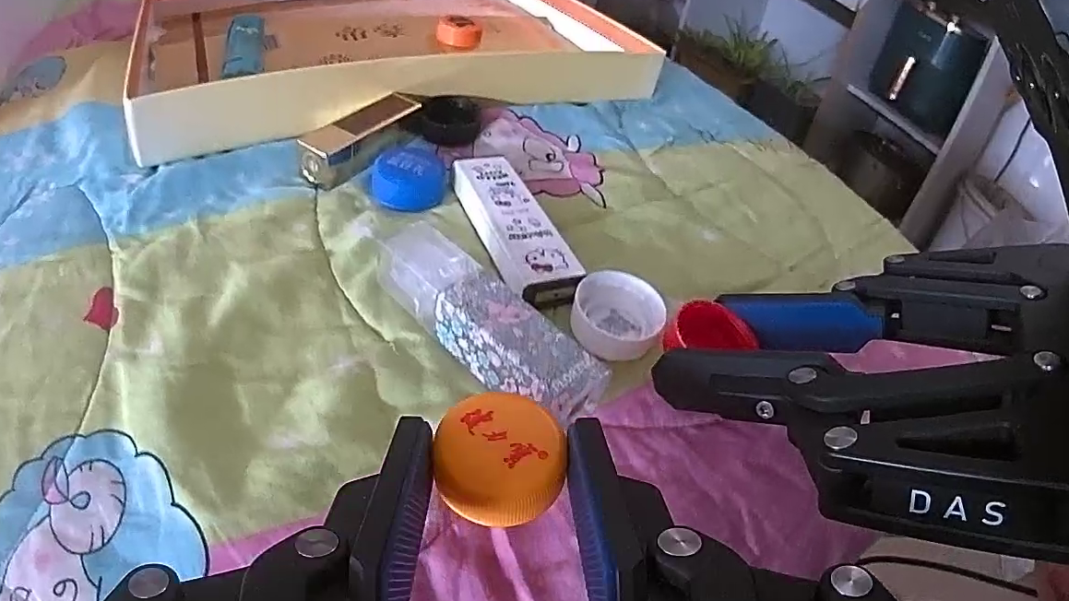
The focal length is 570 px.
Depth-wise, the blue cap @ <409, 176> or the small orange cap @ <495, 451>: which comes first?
the small orange cap
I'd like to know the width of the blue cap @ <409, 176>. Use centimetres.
roughly 2.9 cm
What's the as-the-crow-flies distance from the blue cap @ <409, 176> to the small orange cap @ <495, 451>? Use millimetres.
roughly 128 mm
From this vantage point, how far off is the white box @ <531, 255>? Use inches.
roughly 7.5 in
